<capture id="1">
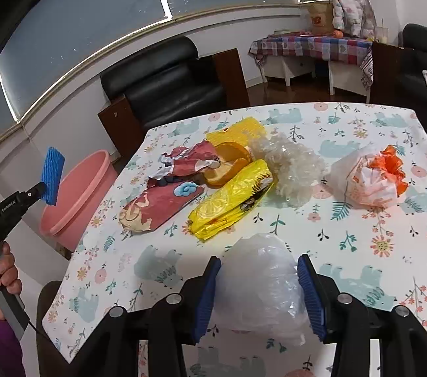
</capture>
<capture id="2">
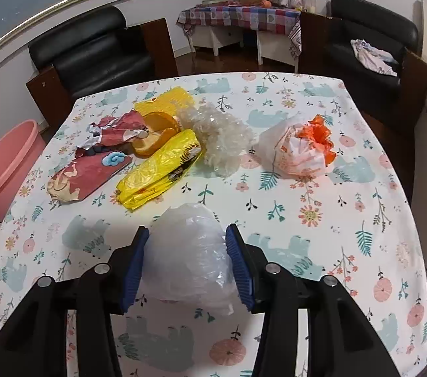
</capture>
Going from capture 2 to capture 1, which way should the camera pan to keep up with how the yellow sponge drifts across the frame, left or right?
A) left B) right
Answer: B)
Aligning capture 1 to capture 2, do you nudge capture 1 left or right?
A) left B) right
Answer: A)
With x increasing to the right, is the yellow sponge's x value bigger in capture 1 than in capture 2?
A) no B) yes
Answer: B)
